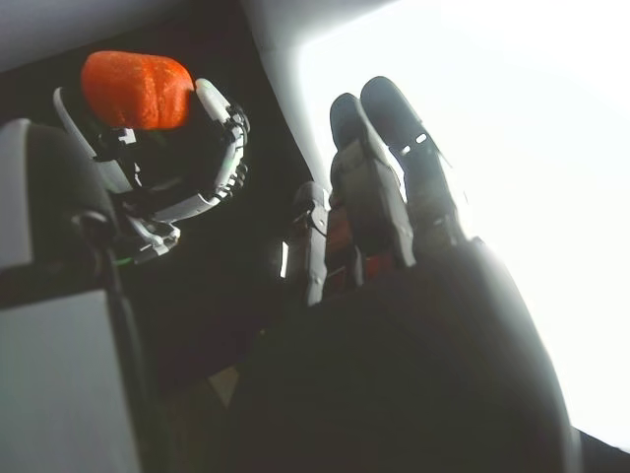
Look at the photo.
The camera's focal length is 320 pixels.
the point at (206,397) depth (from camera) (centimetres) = 121
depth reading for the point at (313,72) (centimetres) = 52
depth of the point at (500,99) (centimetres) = 36
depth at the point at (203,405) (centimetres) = 119
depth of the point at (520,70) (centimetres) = 34
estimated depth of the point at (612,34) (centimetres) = 27
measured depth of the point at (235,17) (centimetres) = 61
